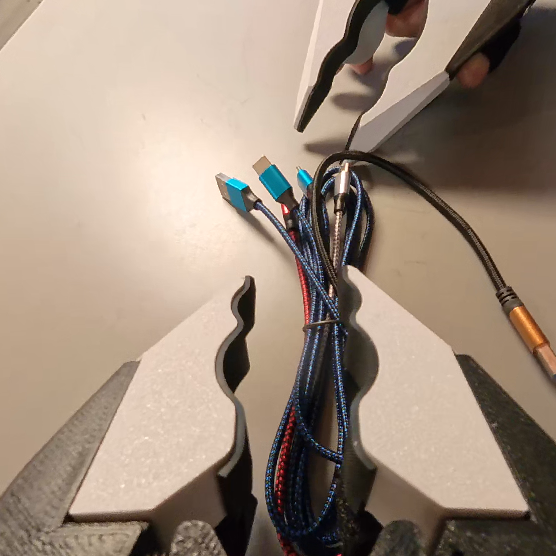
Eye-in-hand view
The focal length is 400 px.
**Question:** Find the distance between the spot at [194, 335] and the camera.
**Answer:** Around 102 millimeters.

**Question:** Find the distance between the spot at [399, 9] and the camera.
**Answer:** Around 244 millimeters.

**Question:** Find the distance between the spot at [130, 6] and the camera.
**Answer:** Around 362 millimeters.

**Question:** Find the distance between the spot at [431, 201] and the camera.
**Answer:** Around 206 millimeters.

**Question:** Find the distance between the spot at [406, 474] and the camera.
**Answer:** Around 64 millimeters.

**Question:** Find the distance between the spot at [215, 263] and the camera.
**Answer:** Around 209 millimeters.

